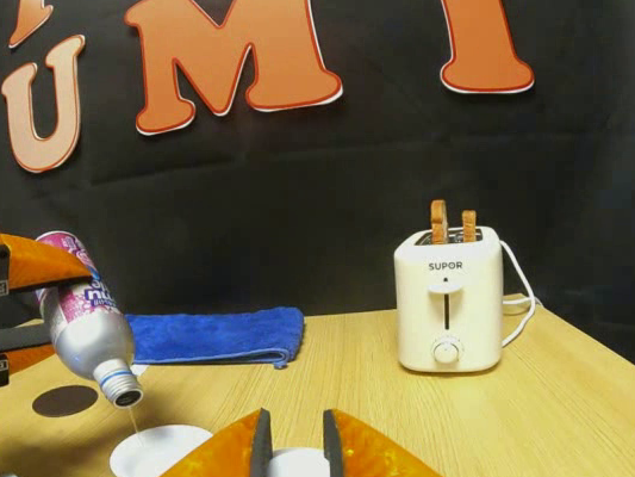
Distance of pixel (x=475, y=321) from the lens? Give it in cm. Round it. It's about 34 cm away.
Determine whether pixel (x=243, y=298) is positioned farther from the camera than pixel (x=560, y=123). Write 1 for yes and 0 for no. 1
Pixel (x=36, y=231) is how far from the camera? Give it in cm. Round it. Around 63 cm.
Give an estimate of the distance between pixel (x=475, y=321) and pixel (x=560, y=123). Give it in cm. Round it. Around 37 cm.
